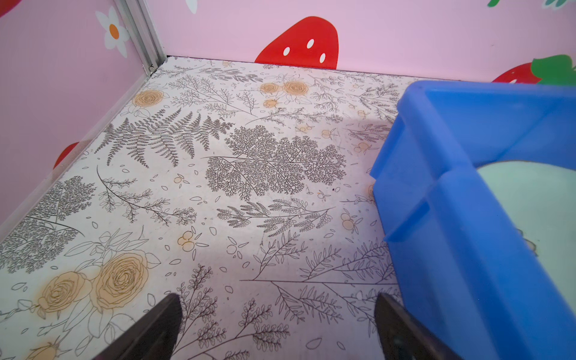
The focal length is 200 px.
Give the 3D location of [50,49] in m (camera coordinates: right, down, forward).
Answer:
(-0.280, -0.160, 0.246)

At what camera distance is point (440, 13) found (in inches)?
12.42

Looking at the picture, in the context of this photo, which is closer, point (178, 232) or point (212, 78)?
point (178, 232)

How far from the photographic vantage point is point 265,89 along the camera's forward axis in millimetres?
312

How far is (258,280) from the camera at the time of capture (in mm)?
158

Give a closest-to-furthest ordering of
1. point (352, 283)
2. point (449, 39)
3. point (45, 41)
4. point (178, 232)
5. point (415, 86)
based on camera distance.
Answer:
point (415, 86)
point (352, 283)
point (178, 232)
point (45, 41)
point (449, 39)

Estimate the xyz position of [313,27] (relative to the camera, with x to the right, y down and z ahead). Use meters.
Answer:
(0.057, -0.260, 0.347)

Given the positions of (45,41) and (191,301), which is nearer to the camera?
(191,301)

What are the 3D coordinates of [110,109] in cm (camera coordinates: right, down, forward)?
(-27.8, -12.2, 33.1)

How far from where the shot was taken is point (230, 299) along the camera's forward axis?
15.0 cm

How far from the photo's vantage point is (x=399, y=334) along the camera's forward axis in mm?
74

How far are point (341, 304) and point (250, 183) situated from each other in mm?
130

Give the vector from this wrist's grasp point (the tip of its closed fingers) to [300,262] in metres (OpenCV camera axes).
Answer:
(0.018, 0.006, 0.072)

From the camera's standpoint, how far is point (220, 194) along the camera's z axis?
202mm

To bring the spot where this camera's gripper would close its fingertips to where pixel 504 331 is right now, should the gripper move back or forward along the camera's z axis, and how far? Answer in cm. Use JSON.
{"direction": "back", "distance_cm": 3.0}

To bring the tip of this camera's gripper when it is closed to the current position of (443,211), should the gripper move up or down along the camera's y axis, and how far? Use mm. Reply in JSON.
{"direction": "up", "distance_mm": 42}

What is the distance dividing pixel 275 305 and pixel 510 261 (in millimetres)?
128

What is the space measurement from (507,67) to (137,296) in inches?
24.17

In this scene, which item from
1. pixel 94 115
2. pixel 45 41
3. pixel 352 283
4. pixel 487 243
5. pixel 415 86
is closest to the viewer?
pixel 487 243

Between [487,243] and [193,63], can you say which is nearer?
[487,243]

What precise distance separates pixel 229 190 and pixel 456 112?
19.5cm

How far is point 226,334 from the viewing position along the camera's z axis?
13.8 cm

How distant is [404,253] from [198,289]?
0.511ft

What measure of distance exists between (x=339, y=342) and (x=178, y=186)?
0.623 ft

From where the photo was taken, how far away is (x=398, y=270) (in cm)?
15.6

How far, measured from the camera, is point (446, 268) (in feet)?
0.339

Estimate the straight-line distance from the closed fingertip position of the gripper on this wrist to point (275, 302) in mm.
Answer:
62
